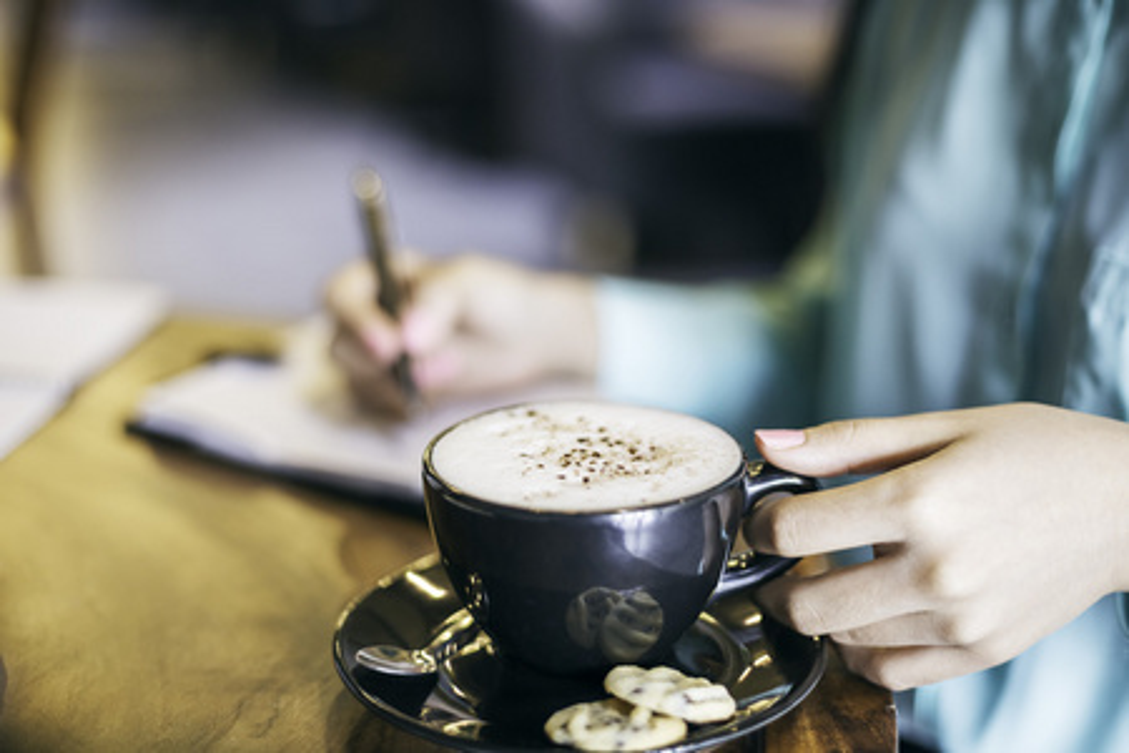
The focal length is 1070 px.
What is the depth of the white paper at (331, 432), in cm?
76.8
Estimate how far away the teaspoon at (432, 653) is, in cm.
44.6
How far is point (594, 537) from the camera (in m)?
0.422
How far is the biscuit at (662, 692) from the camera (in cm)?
39.9
